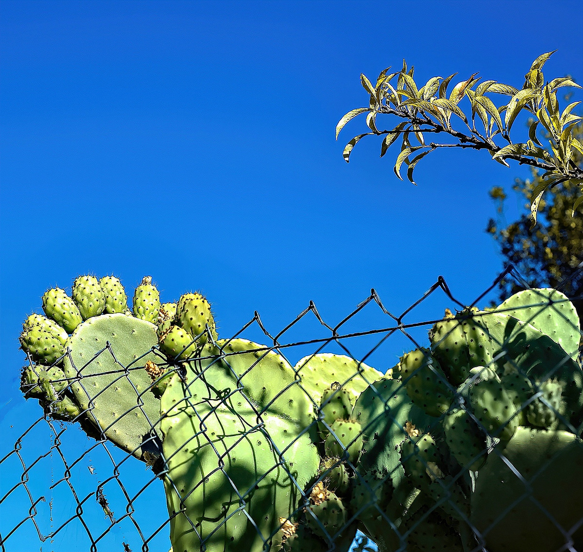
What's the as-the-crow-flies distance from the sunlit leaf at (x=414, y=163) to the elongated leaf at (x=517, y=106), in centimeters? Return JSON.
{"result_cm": 17.7}

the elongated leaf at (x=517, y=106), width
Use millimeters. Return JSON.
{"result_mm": 19}

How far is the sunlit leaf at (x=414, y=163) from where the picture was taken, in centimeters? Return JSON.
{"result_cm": 131.5}

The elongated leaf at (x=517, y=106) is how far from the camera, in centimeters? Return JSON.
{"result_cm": 120.7}

